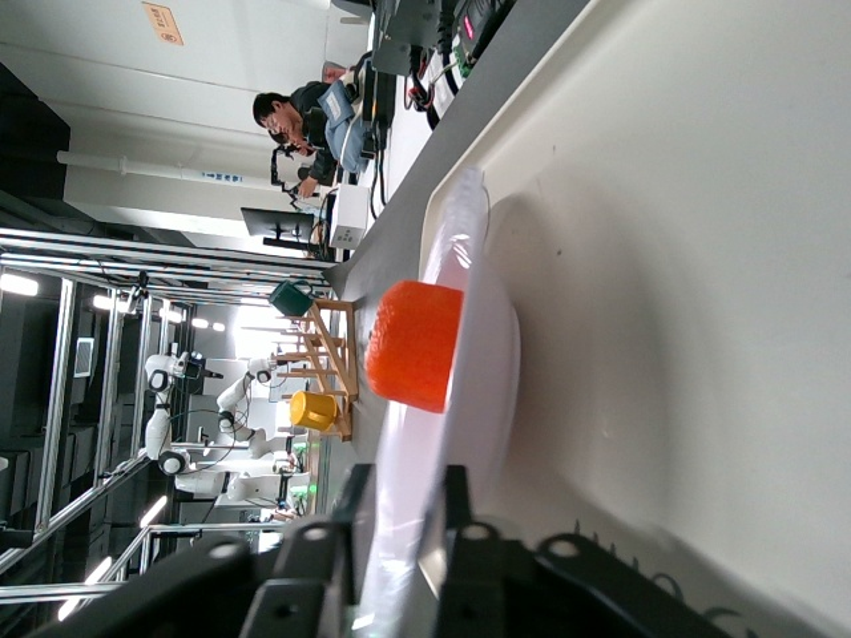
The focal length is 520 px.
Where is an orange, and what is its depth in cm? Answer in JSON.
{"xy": [414, 342], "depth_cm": 22.3}
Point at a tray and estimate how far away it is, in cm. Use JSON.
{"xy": [705, 254], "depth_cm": 12.7}
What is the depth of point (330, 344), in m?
1.01
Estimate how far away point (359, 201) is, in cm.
109.2
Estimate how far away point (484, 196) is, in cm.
25.2
